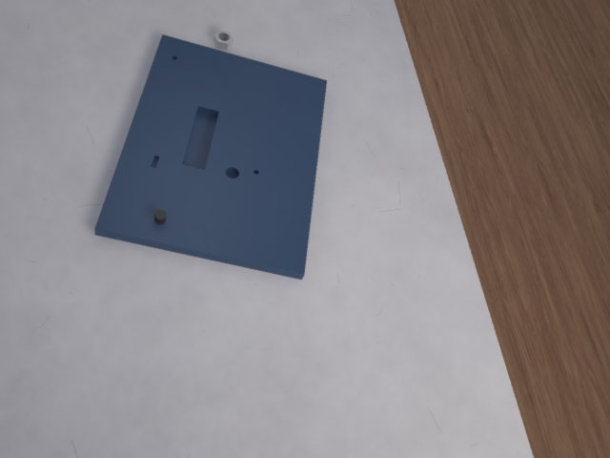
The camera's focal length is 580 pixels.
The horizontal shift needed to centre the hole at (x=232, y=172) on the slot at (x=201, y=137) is 4.3 centimeters.
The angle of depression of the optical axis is 56°.
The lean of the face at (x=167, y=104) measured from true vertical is 90°.
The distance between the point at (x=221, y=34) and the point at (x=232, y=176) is 16.3 centimeters.
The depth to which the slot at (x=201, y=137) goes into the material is 0.8 centimeters.
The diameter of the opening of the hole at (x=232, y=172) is 1.1 centimeters.
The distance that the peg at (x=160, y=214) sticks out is 0.7 centimeters.
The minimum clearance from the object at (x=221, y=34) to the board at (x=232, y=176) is 1.1 centimeters.
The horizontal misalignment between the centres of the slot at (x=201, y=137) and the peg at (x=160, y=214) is 8.9 centimeters.
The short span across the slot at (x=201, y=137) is 1.8 centimeters.
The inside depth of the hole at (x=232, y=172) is 0.6 centimeters.
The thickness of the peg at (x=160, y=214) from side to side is 0.9 centimeters.
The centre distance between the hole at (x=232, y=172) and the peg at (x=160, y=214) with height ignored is 7.5 centimeters.
